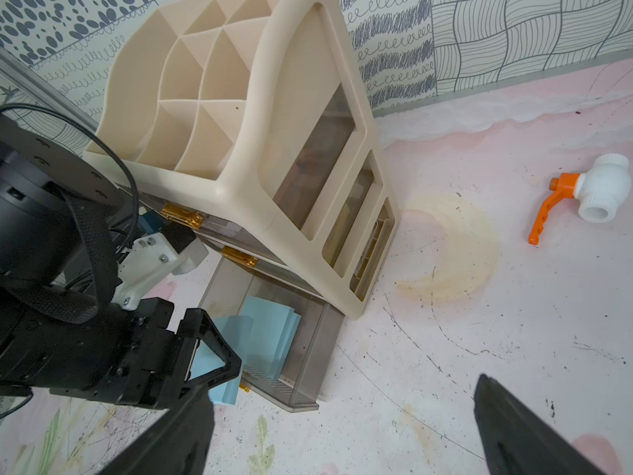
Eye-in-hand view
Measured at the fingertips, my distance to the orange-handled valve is 34.8 cm.
